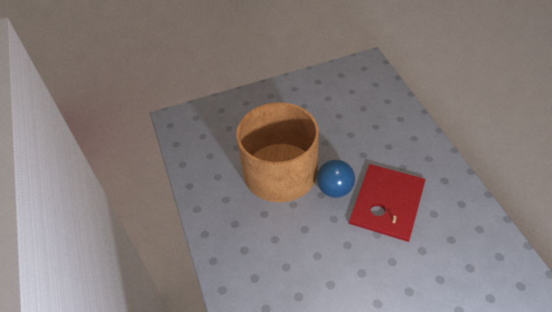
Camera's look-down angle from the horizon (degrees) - 51 degrees
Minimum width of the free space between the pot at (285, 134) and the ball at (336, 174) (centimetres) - 0.5 cm
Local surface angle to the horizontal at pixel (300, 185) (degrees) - 90 degrees
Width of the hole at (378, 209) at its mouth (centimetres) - 2.6 cm
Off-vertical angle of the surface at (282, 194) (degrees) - 0 degrees
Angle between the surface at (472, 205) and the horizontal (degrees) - 0 degrees
